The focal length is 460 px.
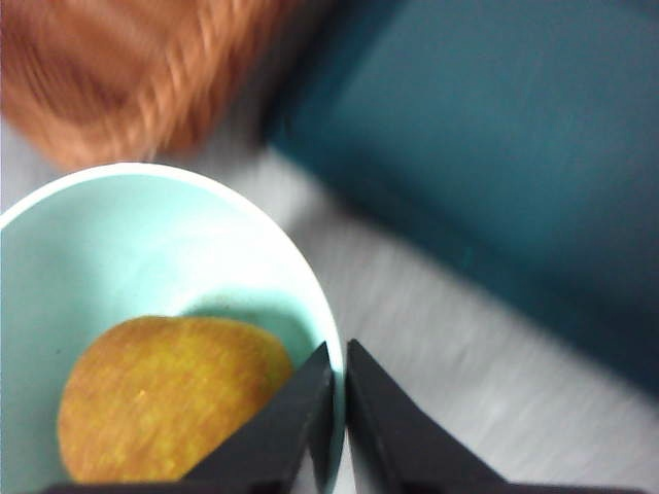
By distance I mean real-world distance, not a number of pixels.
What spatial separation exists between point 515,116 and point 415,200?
5.8 centimetres

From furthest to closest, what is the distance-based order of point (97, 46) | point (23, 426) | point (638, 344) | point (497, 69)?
point (97, 46)
point (497, 69)
point (638, 344)
point (23, 426)

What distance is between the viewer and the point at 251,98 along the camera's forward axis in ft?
0.810

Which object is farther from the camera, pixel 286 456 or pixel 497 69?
pixel 497 69

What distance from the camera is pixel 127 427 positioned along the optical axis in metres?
0.123

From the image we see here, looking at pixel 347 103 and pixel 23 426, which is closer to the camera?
pixel 23 426

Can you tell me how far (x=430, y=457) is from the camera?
0.071 m

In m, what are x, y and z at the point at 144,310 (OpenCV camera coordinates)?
(-0.069, 0.023, 0.167)

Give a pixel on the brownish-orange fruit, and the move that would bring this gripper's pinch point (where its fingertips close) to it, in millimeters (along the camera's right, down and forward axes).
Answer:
[165,396], offset (-47, 11, 1)

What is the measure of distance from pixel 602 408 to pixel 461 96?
0.482ft

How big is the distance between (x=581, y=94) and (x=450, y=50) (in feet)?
0.204

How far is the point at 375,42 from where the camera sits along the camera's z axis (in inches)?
9.20

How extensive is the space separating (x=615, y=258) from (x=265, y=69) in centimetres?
19.0

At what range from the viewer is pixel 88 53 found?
26.5 centimetres

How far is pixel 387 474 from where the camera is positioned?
7.0 cm

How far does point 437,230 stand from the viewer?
0.685 feet

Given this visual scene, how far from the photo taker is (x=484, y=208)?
0.678ft

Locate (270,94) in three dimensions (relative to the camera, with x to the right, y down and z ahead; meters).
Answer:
(-0.035, -0.079, 0.241)
